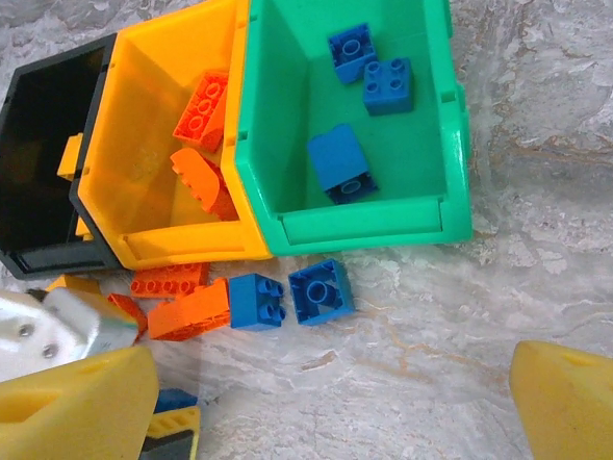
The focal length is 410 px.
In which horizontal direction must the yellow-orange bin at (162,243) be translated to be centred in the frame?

right

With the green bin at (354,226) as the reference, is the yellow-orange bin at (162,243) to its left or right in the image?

left

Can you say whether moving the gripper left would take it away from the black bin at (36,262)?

no

